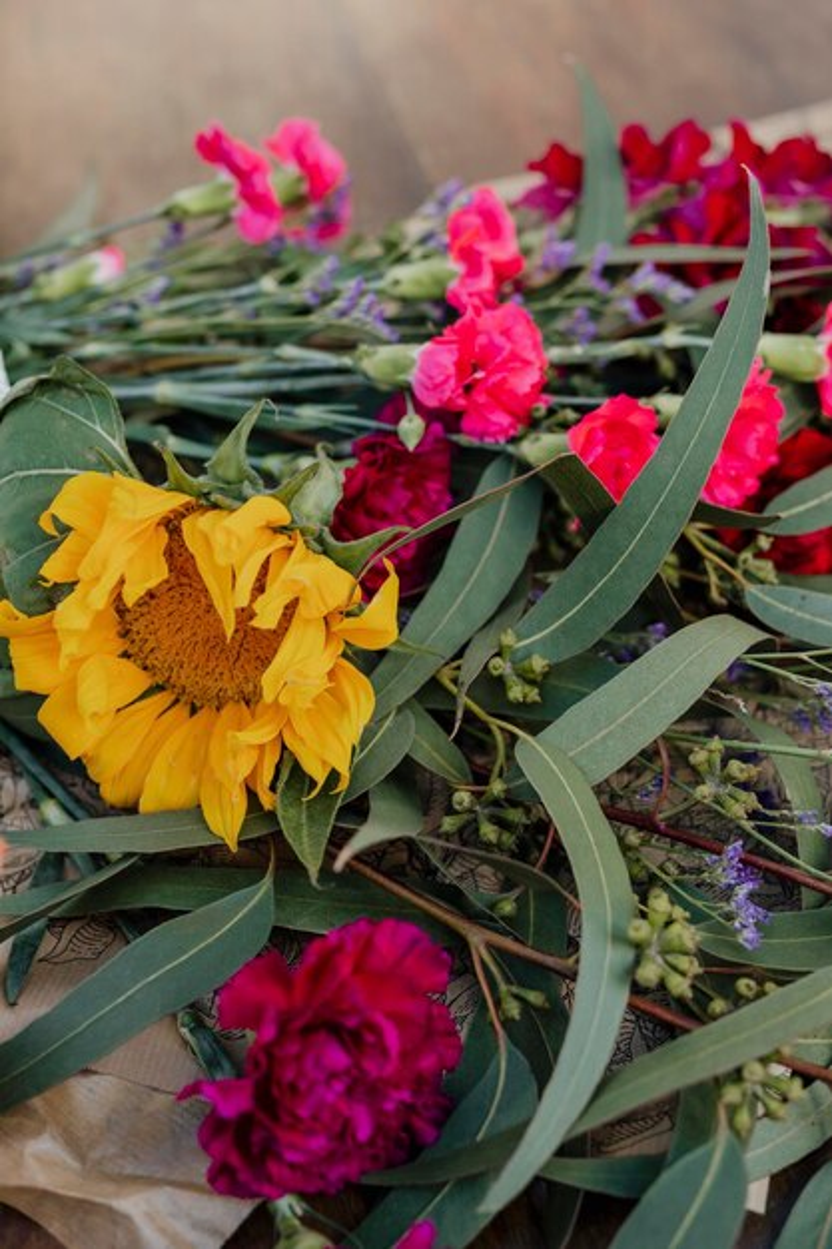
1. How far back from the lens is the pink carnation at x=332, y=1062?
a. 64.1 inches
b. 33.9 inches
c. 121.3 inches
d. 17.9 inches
d. 17.9 inches
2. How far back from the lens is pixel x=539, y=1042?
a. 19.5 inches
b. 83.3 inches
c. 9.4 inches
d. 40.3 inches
a. 19.5 inches
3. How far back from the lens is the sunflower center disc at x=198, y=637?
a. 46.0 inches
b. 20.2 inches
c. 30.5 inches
b. 20.2 inches
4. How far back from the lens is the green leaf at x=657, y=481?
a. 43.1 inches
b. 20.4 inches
b. 20.4 inches
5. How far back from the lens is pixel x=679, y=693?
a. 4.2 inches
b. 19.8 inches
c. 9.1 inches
b. 19.8 inches
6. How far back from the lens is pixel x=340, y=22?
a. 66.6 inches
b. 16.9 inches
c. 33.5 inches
c. 33.5 inches
